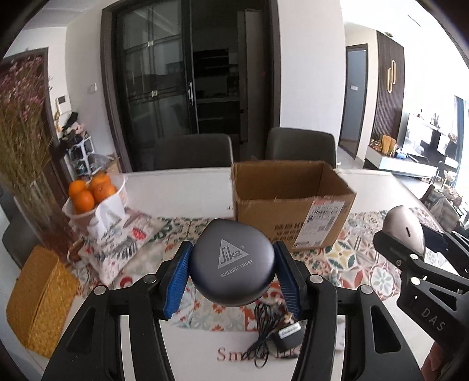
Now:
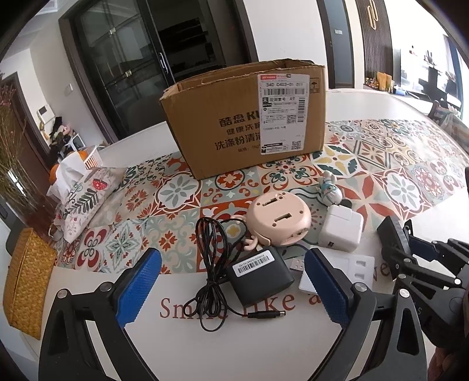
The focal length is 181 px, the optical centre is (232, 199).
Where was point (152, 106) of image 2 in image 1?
[169, 133]
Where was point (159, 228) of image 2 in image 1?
hidden
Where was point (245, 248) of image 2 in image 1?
[284, 321]
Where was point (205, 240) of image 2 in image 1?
[258, 313]
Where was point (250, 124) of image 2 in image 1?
[294, 230]
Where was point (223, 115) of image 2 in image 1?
[279, 222]
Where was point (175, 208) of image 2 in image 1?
hidden
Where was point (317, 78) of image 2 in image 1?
[348, 203]
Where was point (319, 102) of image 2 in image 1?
[343, 218]
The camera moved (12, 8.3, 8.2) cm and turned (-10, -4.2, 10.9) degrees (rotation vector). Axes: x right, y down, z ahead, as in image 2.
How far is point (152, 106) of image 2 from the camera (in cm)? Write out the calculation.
Same point in image 1: (169, 133)
Lens distortion: too large to triangulate
Depth: about 139.8 cm
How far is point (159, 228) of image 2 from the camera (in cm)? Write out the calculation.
Same point in image 1: hidden, so can't triangulate
Depth: about 25.3 cm
